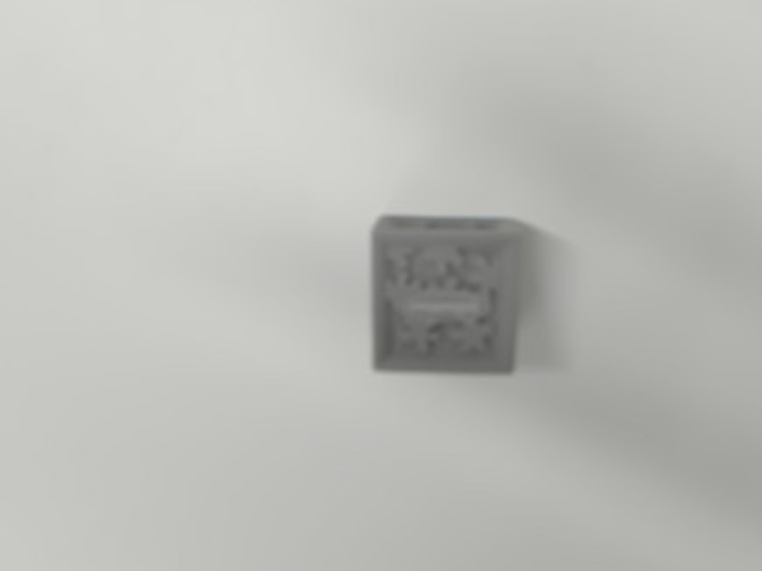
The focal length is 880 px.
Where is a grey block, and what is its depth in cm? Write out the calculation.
Location: (444, 272)
Edge pixels: (373, 291), (515, 296)
Span in pixels = sqrt((515 - 373)**2 + (296 - 291)**2) = 142 px
Physical span ~ 5.3 cm
Distance from the camera = focal length * physical span / span in pixels = 880 * 5.3 / 142 = 32.8 cm
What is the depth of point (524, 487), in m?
0.410
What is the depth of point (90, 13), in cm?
35.7
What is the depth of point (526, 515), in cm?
41.4
